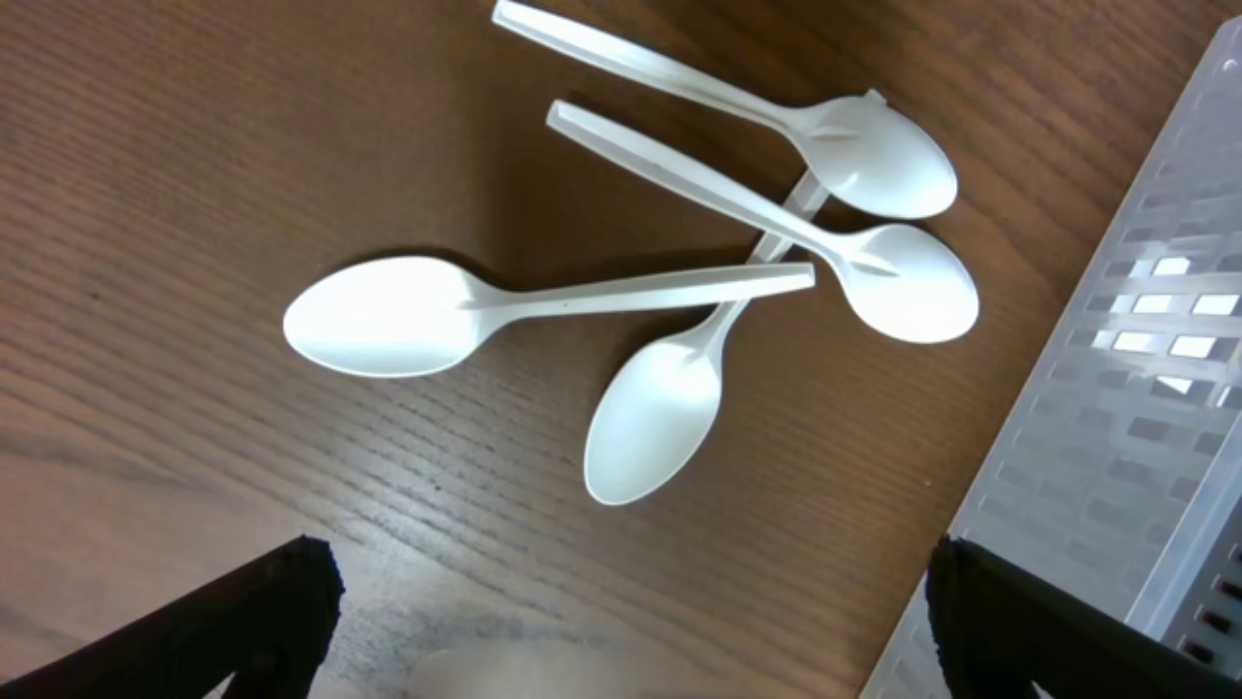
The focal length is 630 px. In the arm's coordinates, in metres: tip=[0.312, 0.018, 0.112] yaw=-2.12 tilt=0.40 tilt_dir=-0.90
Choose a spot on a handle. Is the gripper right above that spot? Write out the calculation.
Handle: at (695, 288)
Spot straight below the gripper: (571, 419)
Gap right in the picture ≈ 0.039 m
Gap up in the picture ≈ 0.045 m
Picture right, in the arm's axes = (cos(yaw), sin(yaw)) = (cos(-2.12), sin(-2.12)) = (-0.522, -0.853)
Picture up, in the arm's axes = (-sin(yaw), cos(yaw)) = (0.853, -0.522)
Move = gap right × picture right + gap up × picture up = 0.039 × (-0.522, -0.853) + 0.045 × (0.853, -0.522) = (0.018, -0.057) m
Goal = tip + move = (0.312, 0.018) + (0.018, -0.057) = (0.330, -0.039) m
Distance to move = √(0.018² + (-0.057)²) = 0.060 m
Lined up (within 0.02 m)? 0.060 ≥ 0.02, so no
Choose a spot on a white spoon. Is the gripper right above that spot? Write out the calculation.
White spoon: at (394, 317)
Spot straight below the gripper: (571, 419)
Gap right in the picture ≈ -0.056 m
Gap up in the picture ≈ 0.035 m
Picture right, in the arm's axes = (cos(yaw), sin(yaw)) = (cos(-2.12), sin(-2.12)) = (-0.522, -0.853)
Picture up, in the arm's axes = (-sin(yaw), cos(yaw)) = (0.853, -0.522)
Move = gap right × picture right + gap up × picture up = -0.056 × (-0.522, -0.853) + 0.035 × (0.853, -0.522) = (0.059, 0.029) m
Goal = tip + move = (0.312, 0.018) + (0.059, 0.029) = (0.371, 0.047) m
Distance to move = √(0.059² + 0.029²) = 0.066 m
Lined up (within 0.02 m)? 0.066 ≥ 0.02, so no
